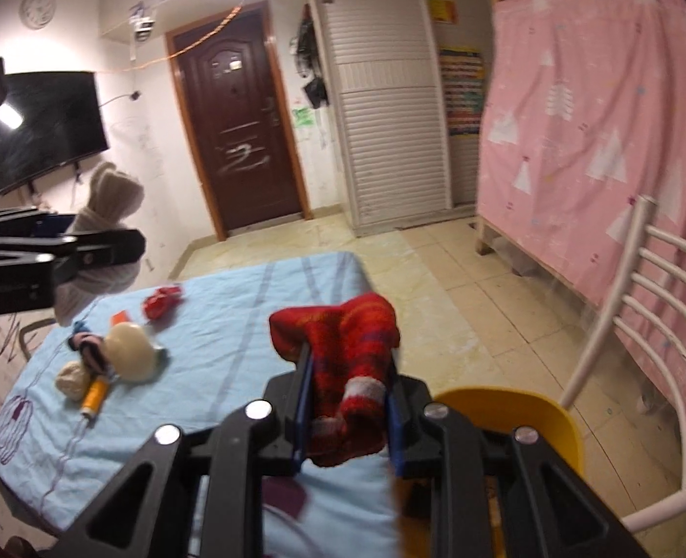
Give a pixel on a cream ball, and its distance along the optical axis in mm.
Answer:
(130,352), 241 mm

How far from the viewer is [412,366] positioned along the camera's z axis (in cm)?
111.7

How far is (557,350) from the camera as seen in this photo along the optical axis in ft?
3.254

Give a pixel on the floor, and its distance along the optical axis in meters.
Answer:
(463, 288), 1.457 meters

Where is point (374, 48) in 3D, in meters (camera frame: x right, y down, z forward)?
(0.191, -1.439, 1.468)

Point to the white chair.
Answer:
(644,308)

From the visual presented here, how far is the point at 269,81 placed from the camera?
2.019 meters

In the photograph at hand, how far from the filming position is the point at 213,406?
0.215 m

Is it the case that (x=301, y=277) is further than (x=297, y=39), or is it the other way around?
(x=297, y=39)

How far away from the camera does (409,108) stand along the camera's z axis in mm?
1703

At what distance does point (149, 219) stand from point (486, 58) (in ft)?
8.976

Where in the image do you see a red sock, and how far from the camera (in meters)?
(341, 361), 0.100 meters

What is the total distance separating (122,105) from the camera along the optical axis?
1.455 metres

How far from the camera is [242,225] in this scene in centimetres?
260.5

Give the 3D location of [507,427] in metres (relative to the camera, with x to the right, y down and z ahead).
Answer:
(0.208, 0.187, 0.306)

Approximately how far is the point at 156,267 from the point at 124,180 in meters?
2.134

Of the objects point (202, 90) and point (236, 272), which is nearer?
point (236, 272)

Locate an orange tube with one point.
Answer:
(95, 396)

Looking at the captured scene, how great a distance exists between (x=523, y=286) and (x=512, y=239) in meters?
0.265

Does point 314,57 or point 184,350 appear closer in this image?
point 184,350

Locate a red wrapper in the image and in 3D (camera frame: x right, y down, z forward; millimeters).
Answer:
(162, 303), at (-224, 29, 325)

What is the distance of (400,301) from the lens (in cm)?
146.4

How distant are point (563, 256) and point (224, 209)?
252.6 centimetres
